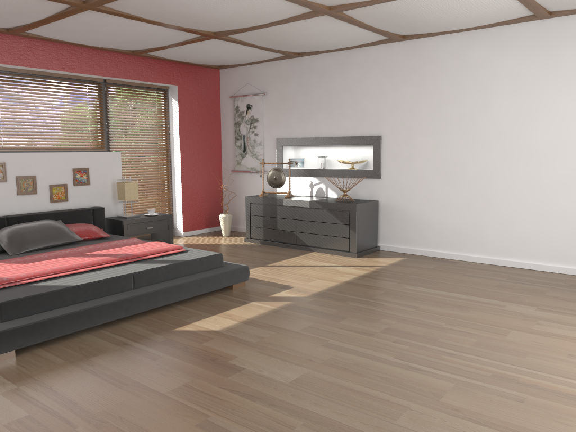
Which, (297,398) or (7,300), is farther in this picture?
(7,300)

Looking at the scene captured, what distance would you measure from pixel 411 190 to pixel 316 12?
2.36 meters

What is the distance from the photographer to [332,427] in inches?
85.5

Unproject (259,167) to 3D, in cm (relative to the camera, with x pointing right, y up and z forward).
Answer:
(-41, 69, 711)

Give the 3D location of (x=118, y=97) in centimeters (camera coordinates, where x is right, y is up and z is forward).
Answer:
(-216, 151, 634)

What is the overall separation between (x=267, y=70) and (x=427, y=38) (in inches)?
90.7

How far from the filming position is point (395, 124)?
18.9ft

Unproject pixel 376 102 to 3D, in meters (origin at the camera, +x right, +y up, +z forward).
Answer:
(1.04, 1.34, 5.88)

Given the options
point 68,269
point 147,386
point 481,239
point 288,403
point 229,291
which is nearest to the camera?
point 288,403

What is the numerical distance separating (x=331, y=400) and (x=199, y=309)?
1684 mm

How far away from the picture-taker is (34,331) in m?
3.00

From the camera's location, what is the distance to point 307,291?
4.27 meters

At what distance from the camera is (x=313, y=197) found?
6.42 meters

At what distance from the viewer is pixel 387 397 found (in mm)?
2424

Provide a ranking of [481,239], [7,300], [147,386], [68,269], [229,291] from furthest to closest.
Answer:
[481,239] → [229,291] → [68,269] → [7,300] → [147,386]

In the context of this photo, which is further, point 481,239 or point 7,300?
point 481,239

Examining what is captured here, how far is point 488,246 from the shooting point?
524 cm

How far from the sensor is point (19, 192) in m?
5.22

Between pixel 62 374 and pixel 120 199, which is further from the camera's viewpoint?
pixel 120 199

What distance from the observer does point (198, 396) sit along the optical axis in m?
2.45

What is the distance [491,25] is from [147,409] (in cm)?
444

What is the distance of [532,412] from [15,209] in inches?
198

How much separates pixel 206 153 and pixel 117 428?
550cm
